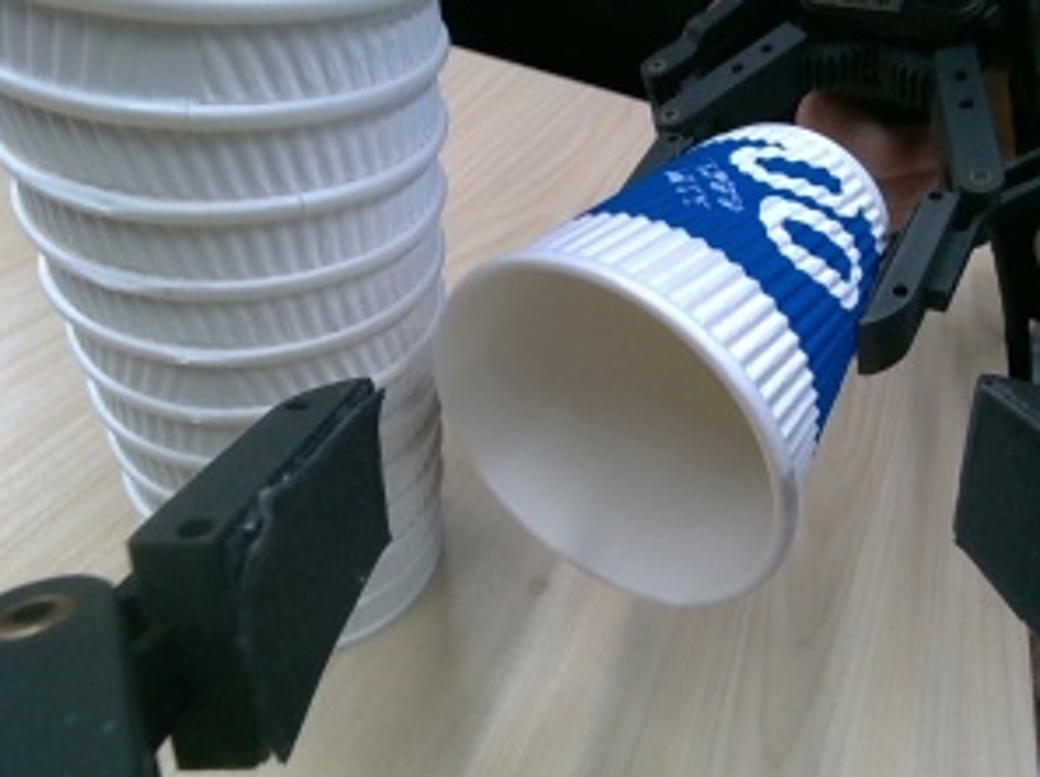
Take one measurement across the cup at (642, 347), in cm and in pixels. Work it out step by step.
Actual size ≈ 9.2 cm
Edge pixels: (572, 561), (711, 142)
Apparent size = √((711 - 572)² + (561 - 142)²) = 441 px
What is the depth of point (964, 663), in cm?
23.6
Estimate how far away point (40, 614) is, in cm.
6.3
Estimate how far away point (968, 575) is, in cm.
26.3
